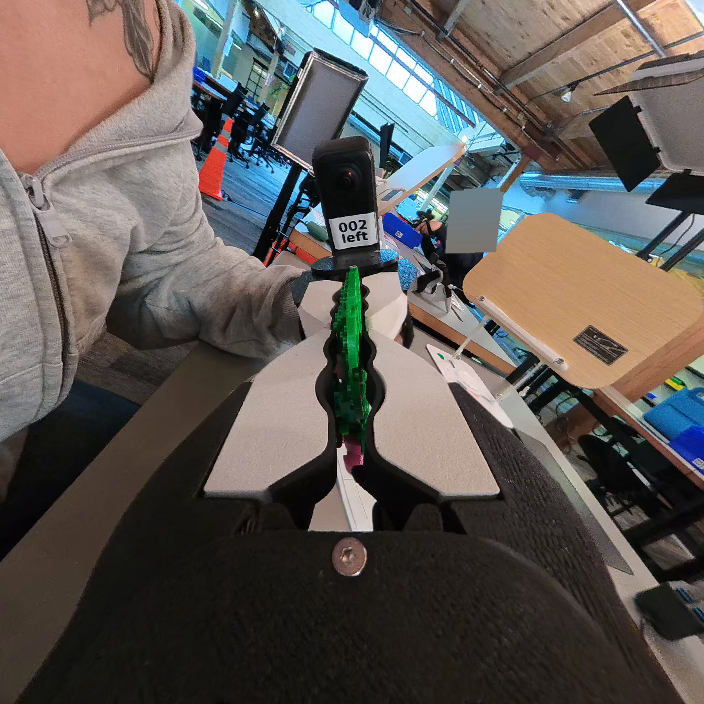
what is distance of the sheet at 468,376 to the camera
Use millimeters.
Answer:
About 706 mm.
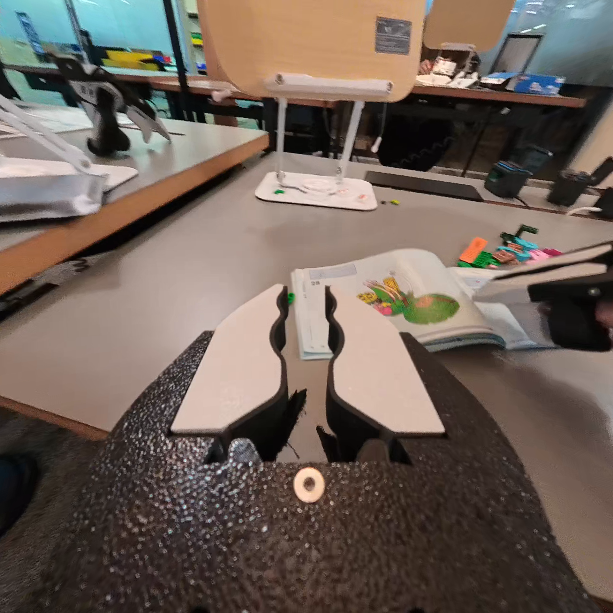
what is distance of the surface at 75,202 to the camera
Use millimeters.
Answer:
About 264 mm.
